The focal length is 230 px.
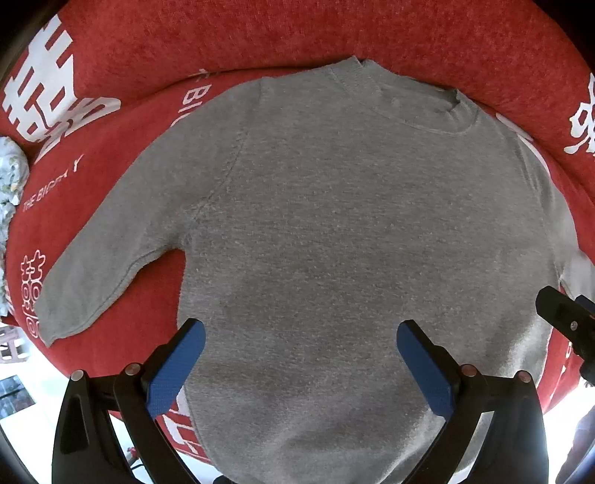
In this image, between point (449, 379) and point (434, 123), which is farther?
point (434, 123)

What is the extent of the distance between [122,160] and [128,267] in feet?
0.494

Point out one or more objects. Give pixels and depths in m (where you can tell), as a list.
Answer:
- small grey long-sleeved sweater (335, 231): 0.156 m
- red cushion (68, 208)
- pale patterned cloth (9, 178)

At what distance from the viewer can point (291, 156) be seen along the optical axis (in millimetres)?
169

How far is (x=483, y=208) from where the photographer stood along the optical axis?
5.60 inches

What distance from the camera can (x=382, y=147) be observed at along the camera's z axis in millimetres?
167

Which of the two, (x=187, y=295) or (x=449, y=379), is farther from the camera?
(x=187, y=295)

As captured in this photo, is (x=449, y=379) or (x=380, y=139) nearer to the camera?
(x=449, y=379)

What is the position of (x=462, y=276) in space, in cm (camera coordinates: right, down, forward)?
(12.0, 1.7, 13.6)

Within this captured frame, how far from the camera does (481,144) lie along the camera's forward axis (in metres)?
0.153

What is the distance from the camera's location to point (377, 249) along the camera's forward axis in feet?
0.500

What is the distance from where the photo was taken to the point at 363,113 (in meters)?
0.174

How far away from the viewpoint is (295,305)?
0.148 m

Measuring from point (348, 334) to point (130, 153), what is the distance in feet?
1.003

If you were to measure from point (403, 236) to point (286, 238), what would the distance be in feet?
0.273

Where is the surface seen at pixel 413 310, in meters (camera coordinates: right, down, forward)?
(0.079, 0.039, 0.140)

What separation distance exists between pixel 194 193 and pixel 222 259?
6.1cm

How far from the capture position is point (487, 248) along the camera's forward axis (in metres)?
0.135
